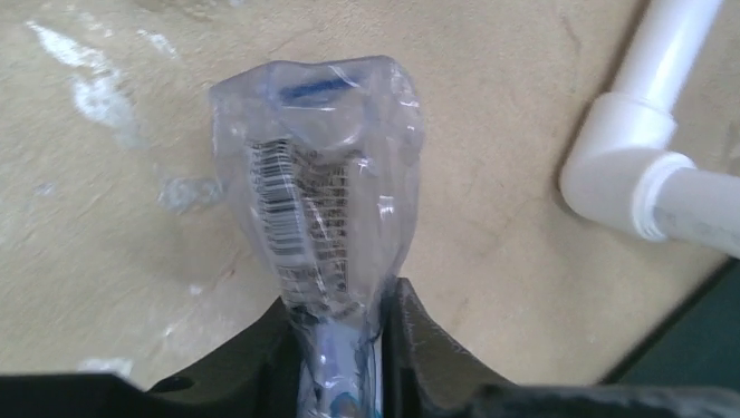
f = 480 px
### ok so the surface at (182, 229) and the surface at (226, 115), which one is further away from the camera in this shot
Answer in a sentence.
In terms of distance to the camera, between the surface at (182, 229) and the surface at (226, 115) the larger belongs to the surface at (182, 229).

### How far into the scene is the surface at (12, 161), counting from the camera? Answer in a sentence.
Measured from the camera, the surface at (12, 161) is 5.5 in away.

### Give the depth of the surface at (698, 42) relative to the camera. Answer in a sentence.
The camera sees the surface at (698, 42) at a depth of 7.4 in.

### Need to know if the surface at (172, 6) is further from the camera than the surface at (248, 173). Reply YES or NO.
YES

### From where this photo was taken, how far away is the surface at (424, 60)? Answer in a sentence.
In camera coordinates, the surface at (424, 60) has a depth of 7.0 in.

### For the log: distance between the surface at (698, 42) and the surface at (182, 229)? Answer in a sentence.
The straight-line distance between the surface at (698, 42) and the surface at (182, 229) is 8.2 in.

